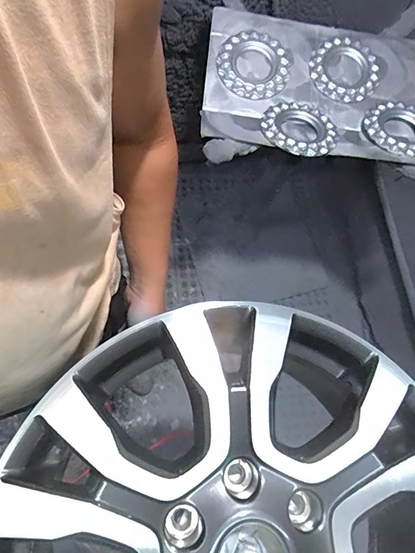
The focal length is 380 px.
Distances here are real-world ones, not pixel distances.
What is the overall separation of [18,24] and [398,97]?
936mm

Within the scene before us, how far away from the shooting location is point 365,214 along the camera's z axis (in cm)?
136.1

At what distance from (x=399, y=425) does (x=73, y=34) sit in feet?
1.549

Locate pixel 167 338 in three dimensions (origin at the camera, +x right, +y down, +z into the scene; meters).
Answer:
(-0.042, 0.066, 0.403)

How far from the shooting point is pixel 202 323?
16.10 inches

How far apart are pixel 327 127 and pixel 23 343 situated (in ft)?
2.504

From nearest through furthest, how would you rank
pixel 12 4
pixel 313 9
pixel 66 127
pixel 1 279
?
1. pixel 12 4
2. pixel 66 127
3. pixel 1 279
4. pixel 313 9

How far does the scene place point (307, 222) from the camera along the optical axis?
161.7 cm

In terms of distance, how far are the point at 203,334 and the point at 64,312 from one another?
0.142 m

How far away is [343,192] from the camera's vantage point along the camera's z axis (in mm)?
1432

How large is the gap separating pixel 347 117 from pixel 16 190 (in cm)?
84.2

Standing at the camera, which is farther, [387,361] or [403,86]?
[403,86]

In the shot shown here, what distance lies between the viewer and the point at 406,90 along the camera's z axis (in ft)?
2.951

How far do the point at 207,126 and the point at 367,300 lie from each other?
0.936m

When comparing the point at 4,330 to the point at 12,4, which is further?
the point at 4,330

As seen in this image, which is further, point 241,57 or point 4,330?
point 241,57

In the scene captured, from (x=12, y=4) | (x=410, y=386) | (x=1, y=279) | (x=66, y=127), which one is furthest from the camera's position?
(x=410, y=386)

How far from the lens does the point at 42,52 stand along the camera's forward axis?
0.196 metres

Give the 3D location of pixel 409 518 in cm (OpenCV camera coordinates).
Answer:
(22.5, 26.9, 42.4)

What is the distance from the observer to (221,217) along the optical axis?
1534 millimetres

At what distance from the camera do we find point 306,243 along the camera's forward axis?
1.630 m

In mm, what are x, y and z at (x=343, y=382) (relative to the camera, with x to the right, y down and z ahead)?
(160, 125, 450)

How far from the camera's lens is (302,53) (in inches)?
35.78
